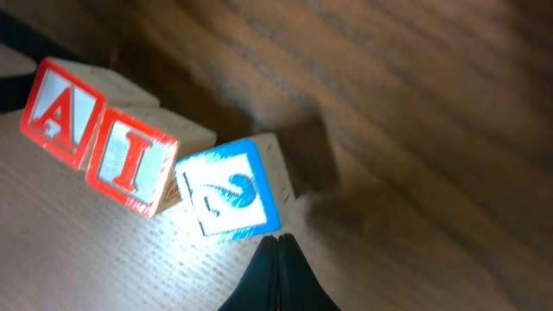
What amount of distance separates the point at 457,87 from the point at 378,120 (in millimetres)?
28

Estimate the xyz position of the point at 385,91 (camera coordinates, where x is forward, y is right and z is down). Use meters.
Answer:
(0.102, 0.041, -0.023)

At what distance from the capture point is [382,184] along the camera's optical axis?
0.348 ft

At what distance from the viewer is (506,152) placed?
96 millimetres

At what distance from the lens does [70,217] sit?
0.14 m

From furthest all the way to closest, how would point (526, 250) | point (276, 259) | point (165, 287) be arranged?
point (165, 287)
point (526, 250)
point (276, 259)

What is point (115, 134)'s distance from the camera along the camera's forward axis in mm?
92

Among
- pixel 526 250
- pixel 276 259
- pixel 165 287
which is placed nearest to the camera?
pixel 276 259

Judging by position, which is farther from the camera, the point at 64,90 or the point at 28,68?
the point at 28,68

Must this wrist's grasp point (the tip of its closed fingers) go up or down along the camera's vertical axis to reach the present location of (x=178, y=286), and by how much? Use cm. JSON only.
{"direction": "down", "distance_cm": 2.8}

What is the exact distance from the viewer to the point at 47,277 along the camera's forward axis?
0.15 meters

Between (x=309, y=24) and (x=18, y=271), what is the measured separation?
196 mm

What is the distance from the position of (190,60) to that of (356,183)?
8.4cm

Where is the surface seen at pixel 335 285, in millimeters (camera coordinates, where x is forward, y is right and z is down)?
(115, 25, 54)

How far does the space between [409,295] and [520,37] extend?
10.0 centimetres

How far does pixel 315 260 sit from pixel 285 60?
0.268 ft

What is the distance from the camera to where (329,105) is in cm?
10.7

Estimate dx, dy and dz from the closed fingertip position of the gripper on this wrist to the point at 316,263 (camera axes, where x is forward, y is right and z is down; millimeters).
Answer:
(21, 18, 11)

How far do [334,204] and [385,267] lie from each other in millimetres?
32

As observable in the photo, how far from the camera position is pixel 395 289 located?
0.361 ft

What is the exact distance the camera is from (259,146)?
0.09 meters

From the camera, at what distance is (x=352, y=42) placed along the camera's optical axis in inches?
4.03

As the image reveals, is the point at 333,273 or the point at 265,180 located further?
the point at 333,273

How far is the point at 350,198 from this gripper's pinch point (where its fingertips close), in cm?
3.8

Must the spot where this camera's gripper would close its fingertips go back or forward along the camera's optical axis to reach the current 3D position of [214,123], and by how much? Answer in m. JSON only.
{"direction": "forward", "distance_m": 0.023}

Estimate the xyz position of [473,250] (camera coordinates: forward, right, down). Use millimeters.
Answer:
(102, 74, 35)

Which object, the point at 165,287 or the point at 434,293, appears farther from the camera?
the point at 165,287
